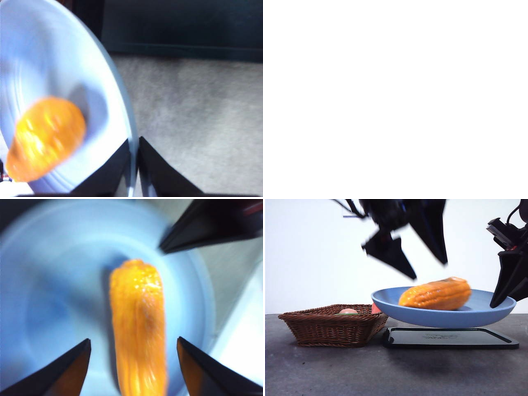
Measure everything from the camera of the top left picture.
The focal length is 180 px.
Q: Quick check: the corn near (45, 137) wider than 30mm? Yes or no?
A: yes
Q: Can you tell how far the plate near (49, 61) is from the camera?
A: 150mm
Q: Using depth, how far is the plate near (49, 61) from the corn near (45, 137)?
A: 60mm
